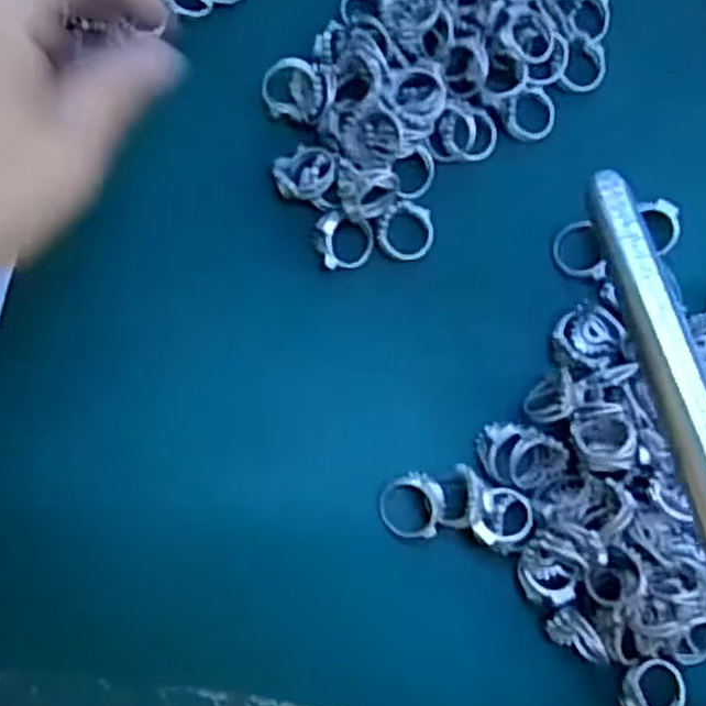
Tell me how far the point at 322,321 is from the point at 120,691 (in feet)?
0.499

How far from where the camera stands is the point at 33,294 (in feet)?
1.025

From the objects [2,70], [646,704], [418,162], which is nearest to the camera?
[2,70]

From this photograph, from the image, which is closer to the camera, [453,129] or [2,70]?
[2,70]

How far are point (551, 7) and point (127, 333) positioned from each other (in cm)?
20.6

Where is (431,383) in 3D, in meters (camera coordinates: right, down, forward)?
(0.030, 0.012, 0.333)

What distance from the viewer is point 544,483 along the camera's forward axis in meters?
0.321

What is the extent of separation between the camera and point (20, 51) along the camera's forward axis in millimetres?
213

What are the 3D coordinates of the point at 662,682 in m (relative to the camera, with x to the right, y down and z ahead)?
(0.112, 0.120, 0.315)

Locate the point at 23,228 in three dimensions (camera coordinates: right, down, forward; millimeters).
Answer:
(-86, -33, 223)

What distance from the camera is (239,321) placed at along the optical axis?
0.336 m

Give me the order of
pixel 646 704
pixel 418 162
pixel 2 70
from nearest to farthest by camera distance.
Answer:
pixel 2 70 → pixel 646 704 → pixel 418 162

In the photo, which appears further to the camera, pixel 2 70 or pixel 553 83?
pixel 553 83

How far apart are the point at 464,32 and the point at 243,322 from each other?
0.459 feet

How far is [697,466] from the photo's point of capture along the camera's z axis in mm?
237

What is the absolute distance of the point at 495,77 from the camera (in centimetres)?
34.7

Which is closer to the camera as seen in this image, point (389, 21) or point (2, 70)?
point (2, 70)

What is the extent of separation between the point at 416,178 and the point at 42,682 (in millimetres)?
226

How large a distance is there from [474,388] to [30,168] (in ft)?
0.596

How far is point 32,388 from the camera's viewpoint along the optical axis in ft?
1.011

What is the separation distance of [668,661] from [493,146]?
0.203m

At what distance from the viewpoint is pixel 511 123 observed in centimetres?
34.1

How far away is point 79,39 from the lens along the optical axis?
23.4cm
